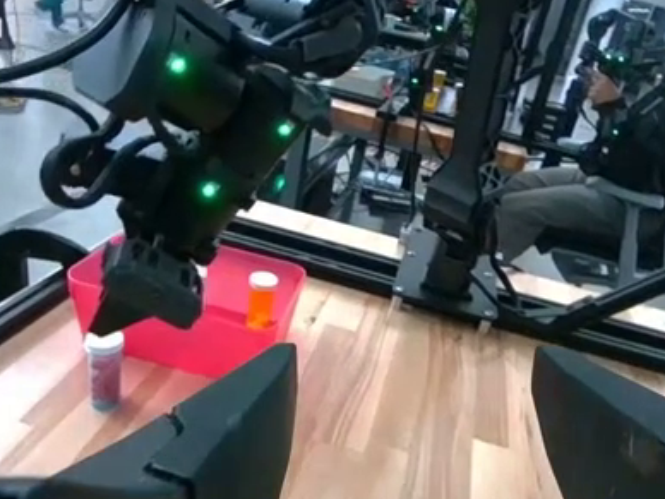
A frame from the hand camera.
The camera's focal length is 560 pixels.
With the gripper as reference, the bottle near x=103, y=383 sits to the left.
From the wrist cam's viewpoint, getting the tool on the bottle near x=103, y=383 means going down.
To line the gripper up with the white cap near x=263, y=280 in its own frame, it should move 0.12 meters to the left and 0.13 meters down.
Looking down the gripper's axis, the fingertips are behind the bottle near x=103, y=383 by 0.27 meters.
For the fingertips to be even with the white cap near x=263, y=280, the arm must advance 0.40 meters.
